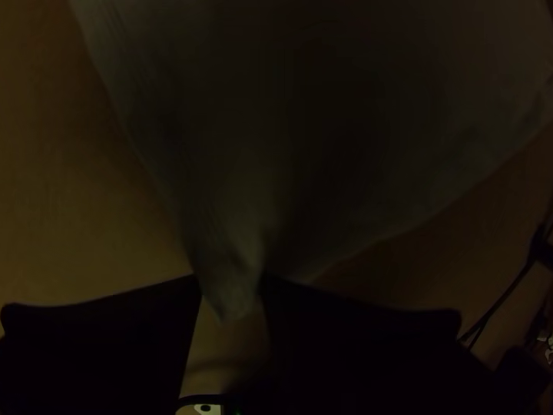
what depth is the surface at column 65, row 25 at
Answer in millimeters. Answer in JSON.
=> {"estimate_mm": 69}
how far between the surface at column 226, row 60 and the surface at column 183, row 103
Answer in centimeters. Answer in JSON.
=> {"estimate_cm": 2.4}
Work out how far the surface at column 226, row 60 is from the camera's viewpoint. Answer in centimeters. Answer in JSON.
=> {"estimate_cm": 9.2}
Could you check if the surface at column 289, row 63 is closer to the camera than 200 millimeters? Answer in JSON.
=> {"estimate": true}
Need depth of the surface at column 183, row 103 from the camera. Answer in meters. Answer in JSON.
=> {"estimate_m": 0.092}
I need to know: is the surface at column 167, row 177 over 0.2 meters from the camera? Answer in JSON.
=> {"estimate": false}
